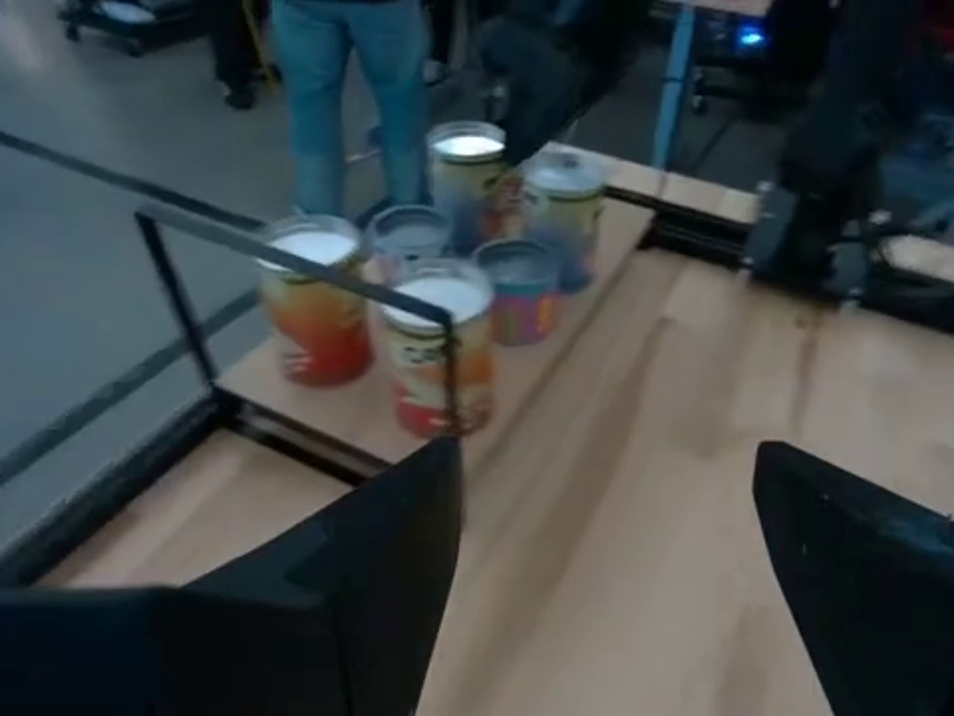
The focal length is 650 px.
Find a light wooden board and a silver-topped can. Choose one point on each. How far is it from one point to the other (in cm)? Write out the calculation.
Light wooden board: at (348, 410), depth ≈ 44.2 cm
Silver-topped can: at (565, 179), depth ≈ 50.2 cm
Gap in the image plane ≈ 23.0 cm
Depth gap = 50.2 - 44.2 = 6.0 cm
Straight-line distance = √(gap in the image plane² + depth gap²) = √(23.0² + 6.0²) = 23.8 cm
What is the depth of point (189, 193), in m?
2.434
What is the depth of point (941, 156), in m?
2.331
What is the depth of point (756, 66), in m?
3.317
